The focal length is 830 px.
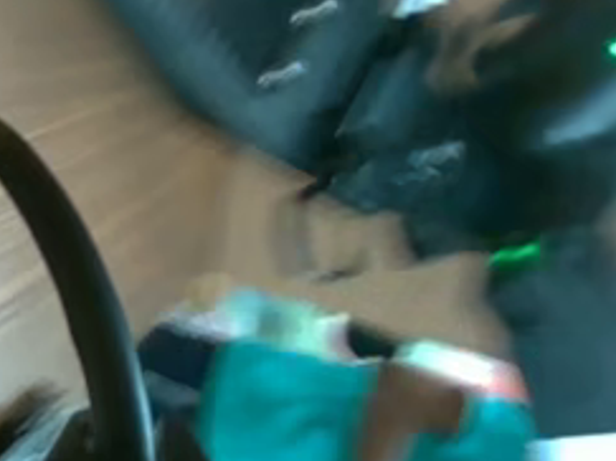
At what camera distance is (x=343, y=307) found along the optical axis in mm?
989

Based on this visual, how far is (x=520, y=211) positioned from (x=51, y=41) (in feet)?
1.035

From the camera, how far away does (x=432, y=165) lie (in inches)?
12.00

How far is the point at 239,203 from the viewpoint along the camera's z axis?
0.978 m

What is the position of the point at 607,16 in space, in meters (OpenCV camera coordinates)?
(0.097, -0.072, 0.294)

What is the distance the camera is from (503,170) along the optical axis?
320 mm

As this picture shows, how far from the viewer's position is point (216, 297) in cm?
104.3

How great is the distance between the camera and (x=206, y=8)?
0.763 feet

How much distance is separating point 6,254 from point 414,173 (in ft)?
1.059

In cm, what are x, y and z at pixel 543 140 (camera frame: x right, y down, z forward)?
(8.0, -3.2, 30.9)

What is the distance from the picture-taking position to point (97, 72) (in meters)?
0.570

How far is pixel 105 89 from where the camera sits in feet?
1.939

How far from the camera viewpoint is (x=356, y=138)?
0.842ft

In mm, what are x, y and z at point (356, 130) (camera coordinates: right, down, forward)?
(14, -31, 257)

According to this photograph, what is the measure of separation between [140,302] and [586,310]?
1.802 feet

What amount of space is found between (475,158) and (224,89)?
0.111 meters

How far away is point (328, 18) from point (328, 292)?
75.5cm
